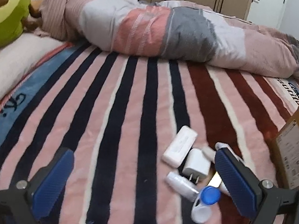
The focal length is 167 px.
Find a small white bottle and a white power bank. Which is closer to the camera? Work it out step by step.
Small white bottle: pixel (181, 184), depth ≈ 22.8 cm
White power bank: pixel (179, 145), depth ≈ 28.4 cm
Compare the depths: 22.8 < 28.4
Answer: small white bottle
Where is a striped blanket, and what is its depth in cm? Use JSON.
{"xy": [117, 133], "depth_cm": 30.9}
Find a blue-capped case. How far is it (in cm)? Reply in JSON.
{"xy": [204, 204], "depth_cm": 19.7}
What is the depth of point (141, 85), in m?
0.438
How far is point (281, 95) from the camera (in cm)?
49.9
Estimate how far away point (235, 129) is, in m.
0.334
